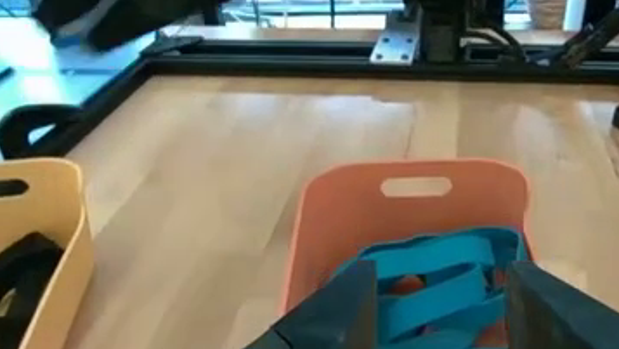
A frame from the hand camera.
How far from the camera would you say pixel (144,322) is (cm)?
38.6
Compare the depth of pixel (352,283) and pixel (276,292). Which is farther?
pixel (276,292)
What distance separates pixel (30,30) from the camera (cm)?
363.3
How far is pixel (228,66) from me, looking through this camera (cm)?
70.5
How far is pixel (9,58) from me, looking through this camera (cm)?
328.7
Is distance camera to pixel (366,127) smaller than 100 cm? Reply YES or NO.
YES
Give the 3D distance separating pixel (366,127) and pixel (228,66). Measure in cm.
22.2
